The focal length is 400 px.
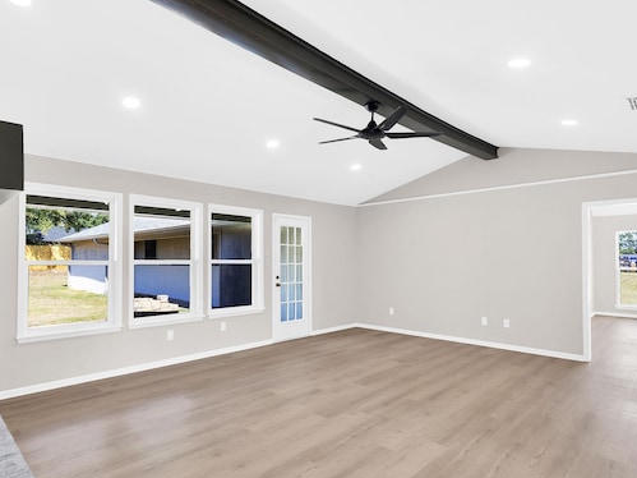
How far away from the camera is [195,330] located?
547 centimetres

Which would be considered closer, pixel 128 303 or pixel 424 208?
pixel 128 303

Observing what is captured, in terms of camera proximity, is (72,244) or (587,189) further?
(587,189)

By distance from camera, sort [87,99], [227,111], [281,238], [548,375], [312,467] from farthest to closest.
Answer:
[281,238]
[548,375]
[227,111]
[87,99]
[312,467]

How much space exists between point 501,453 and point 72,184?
4.80 metres

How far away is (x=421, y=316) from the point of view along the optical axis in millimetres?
7349

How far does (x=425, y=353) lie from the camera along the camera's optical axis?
6.04 meters

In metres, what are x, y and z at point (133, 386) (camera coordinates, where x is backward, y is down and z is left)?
(-4.25, 1.61, 2.03)

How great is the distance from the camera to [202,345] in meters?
5.53

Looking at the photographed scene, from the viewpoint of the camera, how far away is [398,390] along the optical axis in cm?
435

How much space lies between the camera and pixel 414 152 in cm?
632

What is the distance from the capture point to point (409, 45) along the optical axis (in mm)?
3082

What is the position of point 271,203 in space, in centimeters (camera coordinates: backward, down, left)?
(-668, -58, 80)

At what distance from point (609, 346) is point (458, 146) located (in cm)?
401

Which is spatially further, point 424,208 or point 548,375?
point 424,208

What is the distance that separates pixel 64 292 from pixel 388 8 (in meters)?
4.28

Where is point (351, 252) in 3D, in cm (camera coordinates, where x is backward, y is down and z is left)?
(-820, 27, -64)

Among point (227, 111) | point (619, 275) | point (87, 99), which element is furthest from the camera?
point (619, 275)

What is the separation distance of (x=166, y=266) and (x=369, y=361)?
3045 mm

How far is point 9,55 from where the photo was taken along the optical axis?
9.08 feet

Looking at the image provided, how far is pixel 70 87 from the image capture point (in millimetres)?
3250

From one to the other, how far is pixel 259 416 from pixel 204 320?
234cm

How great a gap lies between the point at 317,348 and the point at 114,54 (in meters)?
4.78
